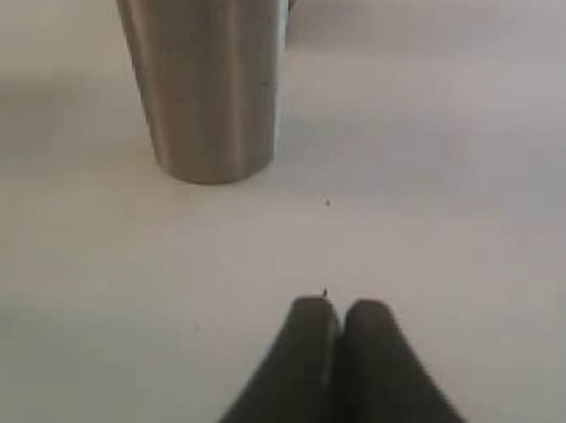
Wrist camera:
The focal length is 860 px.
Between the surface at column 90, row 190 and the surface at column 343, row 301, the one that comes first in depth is the surface at column 343, row 301.
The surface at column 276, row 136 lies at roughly 42 centimetres from the camera.
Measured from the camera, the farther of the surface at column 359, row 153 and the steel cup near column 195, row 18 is the surface at column 359, row 153.
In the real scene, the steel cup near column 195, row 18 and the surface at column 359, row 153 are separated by 12 centimetres, point to point.
